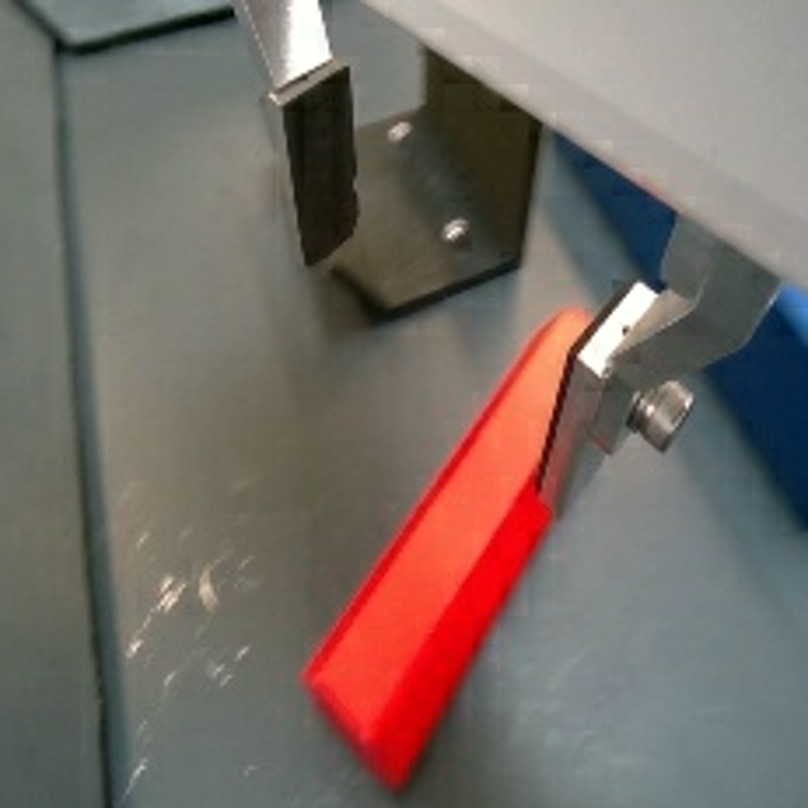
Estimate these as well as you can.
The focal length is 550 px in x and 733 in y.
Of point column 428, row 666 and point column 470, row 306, point column 470, row 306 is lower.
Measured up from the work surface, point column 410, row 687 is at 3.4cm.
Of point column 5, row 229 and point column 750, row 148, point column 5, row 229 is lower.
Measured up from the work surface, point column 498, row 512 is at 3.6cm.
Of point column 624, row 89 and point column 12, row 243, point column 12, row 243 is lower.
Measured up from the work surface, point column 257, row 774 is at 0.0cm.
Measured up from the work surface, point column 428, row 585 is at 3.6cm.
